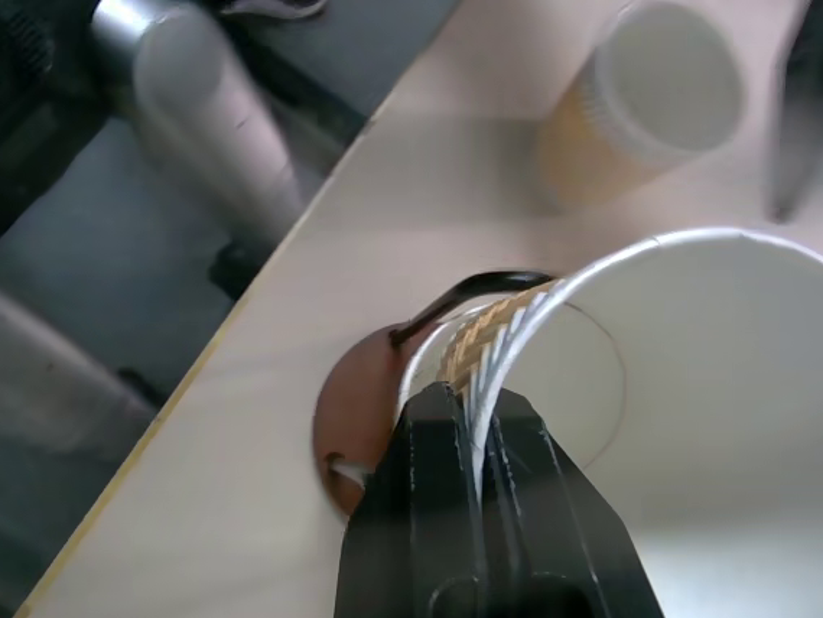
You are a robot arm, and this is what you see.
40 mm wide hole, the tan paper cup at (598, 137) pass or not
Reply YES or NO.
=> NO
